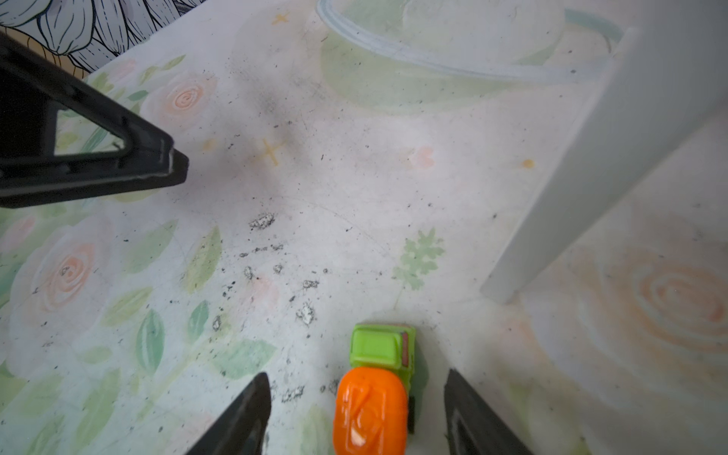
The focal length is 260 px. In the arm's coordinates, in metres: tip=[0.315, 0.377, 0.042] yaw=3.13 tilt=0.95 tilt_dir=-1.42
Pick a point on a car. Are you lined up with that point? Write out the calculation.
Car: pixel (374, 393)
Going straight down, the gripper lands at: (354, 386)
Offset right in the picture ≈ 0.008 m
Offset up in the picture ≈ -0.002 m
Picture right, in the arm's axes = (cos(yaw), sin(yaw)) = (cos(3.13), sin(3.13)) = (-1.000, 0.012)
Picture up, in the arm's axes = (-sin(yaw), cos(yaw)) = (-0.012, -1.000)
Move = offset right * picture right + offset up * picture up = 0.008 * (-1.000, 0.012) + (-0.002) * (-0.012, -1.000) = (-0.008, 0.002) m
Target = tip + move = (0.315, 0.377) + (-0.008, 0.002) = (0.307, 0.379) m
Distance to move = sqrt((-0.008)^2 + 0.002^2) = 0.008 m
Lined up (within 0.02 m)? 0.008 < 0.02, so yes
